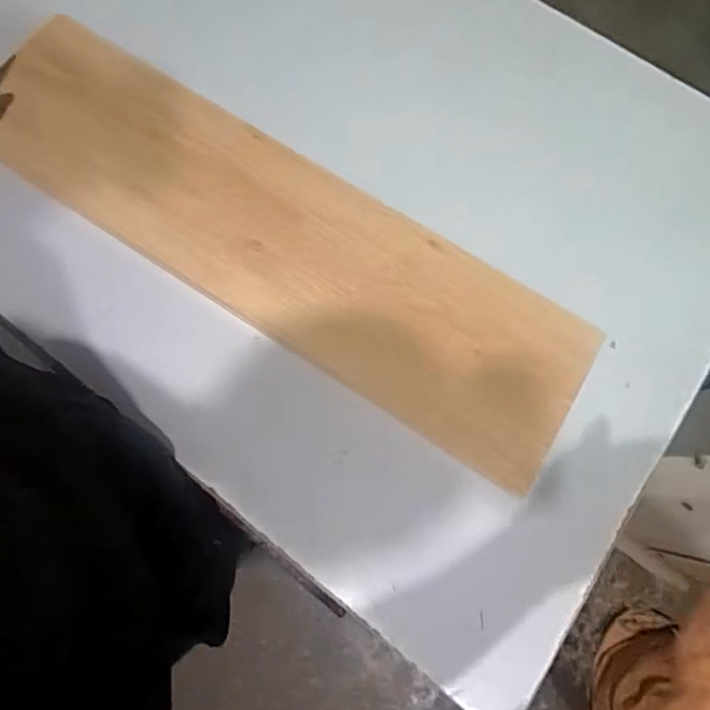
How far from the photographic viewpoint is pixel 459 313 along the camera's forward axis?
52.0cm

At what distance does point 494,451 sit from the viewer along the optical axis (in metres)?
0.50

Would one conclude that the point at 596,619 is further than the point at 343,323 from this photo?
Yes

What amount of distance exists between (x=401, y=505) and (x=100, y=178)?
0.45m

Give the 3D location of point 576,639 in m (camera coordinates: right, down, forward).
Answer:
(0.525, 0.662, 1.389)

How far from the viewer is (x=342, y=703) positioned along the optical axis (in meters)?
1.31

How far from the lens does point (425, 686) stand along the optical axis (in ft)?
4.41

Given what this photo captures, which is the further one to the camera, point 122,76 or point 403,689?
point 403,689

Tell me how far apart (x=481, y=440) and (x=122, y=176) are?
1.466ft

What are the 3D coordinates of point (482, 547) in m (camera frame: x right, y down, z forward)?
(0.116, 0.172, 0.524)

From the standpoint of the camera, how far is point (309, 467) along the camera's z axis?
0.53 m

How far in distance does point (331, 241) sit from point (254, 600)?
3.471 feet

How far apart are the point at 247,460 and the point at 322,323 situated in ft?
0.49

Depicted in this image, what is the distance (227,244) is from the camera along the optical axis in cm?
52.5

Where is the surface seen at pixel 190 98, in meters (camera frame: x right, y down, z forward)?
(-0.182, -0.285, 0.554)

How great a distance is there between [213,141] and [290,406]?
290mm

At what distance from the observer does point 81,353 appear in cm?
53.4

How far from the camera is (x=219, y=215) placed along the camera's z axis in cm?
52.9

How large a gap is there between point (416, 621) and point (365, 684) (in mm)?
965

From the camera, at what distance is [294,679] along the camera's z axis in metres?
1.31

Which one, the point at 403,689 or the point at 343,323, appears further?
the point at 403,689
